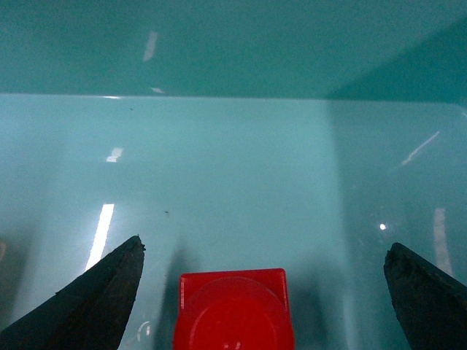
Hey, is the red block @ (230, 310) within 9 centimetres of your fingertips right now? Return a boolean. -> True
